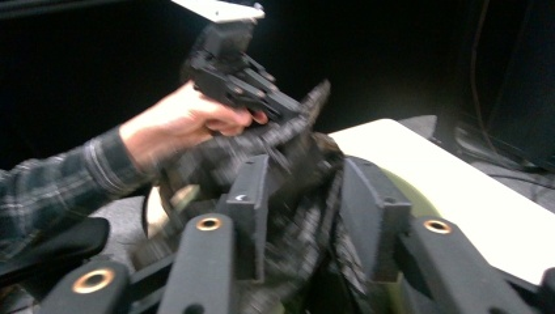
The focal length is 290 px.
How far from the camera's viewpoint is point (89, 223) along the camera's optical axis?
1.628 ft

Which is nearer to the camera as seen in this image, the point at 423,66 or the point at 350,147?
the point at 350,147

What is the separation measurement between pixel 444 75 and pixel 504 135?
0.432 meters

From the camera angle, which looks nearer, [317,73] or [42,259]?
[42,259]

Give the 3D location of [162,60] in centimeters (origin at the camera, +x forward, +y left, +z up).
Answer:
(110.1, 44.3, 37.4)

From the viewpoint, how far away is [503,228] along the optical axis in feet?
1.351

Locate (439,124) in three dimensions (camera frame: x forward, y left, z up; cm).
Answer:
(158.6, -90.7, 17.9)

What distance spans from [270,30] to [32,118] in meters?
0.975

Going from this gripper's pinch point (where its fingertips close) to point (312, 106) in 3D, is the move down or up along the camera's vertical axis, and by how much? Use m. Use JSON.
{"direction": "up", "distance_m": 0.051}

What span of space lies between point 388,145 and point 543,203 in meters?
1.229

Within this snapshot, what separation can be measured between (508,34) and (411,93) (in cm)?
45.7

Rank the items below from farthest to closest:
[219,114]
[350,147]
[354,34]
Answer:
[354,34] → [350,147] → [219,114]

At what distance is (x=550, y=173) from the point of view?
1449 mm

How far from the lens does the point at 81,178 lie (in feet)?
1.096

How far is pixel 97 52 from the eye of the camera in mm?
1020

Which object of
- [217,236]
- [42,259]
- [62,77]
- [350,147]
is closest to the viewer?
[217,236]

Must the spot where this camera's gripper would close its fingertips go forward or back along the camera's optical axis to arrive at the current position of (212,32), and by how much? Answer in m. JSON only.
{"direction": "forward", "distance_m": 0.171}

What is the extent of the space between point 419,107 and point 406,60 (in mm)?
319

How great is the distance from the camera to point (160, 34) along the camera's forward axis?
105.2 centimetres

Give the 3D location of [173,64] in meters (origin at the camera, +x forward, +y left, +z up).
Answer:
(1.125, 0.411, 0.366)

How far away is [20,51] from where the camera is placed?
95.6 centimetres

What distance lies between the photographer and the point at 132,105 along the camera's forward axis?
1.149m

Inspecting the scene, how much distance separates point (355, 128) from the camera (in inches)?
27.81

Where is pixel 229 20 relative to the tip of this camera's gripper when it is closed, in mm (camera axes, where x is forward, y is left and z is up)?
(178, 57, 147)

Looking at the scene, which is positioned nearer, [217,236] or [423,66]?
[217,236]

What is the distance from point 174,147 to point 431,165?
18.57 inches

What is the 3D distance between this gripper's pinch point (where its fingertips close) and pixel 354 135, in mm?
595
